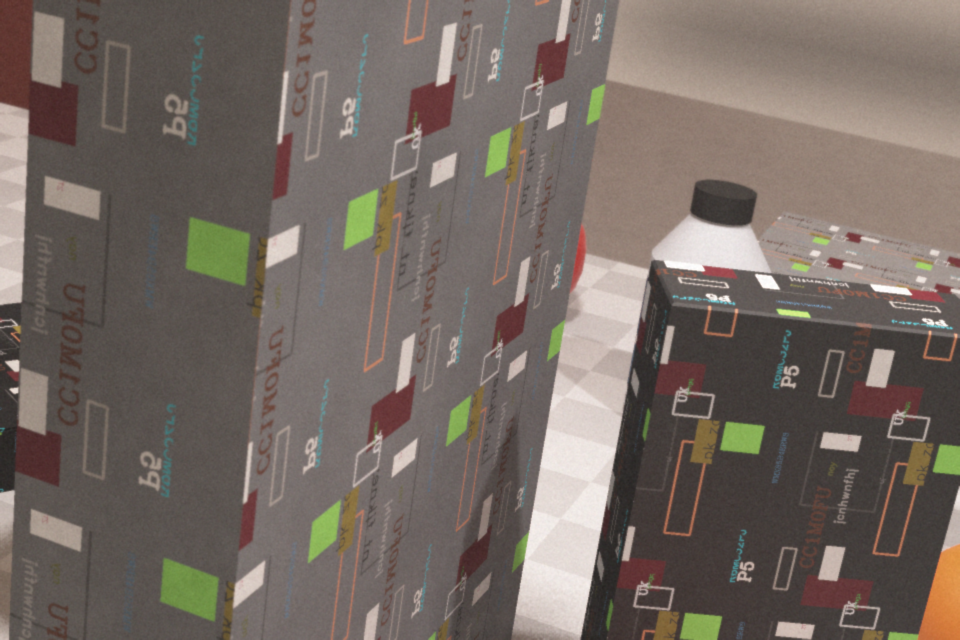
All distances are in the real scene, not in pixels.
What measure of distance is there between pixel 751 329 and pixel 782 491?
2.05 inches

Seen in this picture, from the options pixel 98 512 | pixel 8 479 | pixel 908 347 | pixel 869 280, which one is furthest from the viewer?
pixel 869 280

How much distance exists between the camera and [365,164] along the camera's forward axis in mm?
360

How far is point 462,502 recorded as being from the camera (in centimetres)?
49.0

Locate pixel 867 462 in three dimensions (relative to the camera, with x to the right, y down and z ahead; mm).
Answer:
(111, 41, 459)

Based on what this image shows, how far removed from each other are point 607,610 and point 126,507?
0.567 feet

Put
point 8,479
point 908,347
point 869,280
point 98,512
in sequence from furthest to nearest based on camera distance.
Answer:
point 869,280 → point 8,479 → point 908,347 → point 98,512

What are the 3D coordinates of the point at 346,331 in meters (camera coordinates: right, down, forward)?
(-0.031, 0.003, 0.375)

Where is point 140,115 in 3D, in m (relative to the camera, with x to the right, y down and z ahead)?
(-0.070, -0.042, 0.331)

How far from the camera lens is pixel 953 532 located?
0.730 metres

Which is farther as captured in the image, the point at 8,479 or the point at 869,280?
the point at 869,280

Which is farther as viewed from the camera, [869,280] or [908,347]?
[869,280]

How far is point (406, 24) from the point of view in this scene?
0.361 metres

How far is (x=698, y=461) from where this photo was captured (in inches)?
17.96

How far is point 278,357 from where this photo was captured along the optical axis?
1.133 feet

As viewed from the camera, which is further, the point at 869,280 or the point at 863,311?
the point at 869,280

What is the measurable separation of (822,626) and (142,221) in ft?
0.821

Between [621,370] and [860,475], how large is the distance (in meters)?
0.398

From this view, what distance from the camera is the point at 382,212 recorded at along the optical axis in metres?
0.376

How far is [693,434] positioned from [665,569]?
44 mm

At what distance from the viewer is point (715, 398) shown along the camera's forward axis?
44.9cm

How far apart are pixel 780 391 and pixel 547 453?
30.6 centimetres

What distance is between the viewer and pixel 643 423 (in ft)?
1.502
